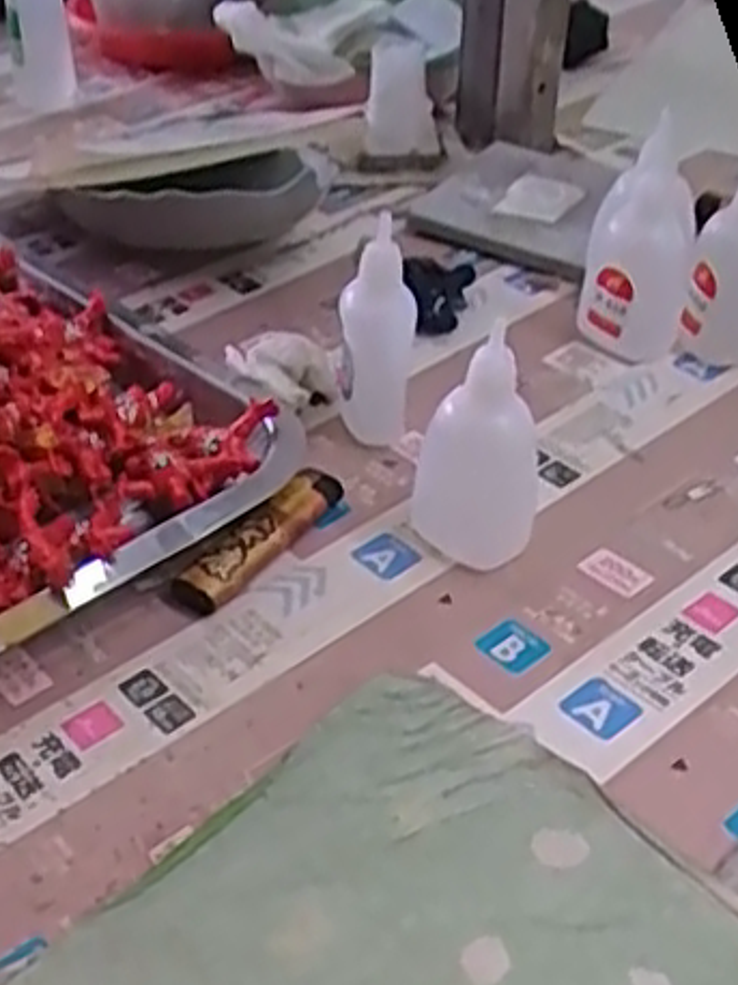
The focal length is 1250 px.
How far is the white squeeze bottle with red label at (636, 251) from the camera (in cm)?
53.9
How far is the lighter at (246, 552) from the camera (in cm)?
45.3
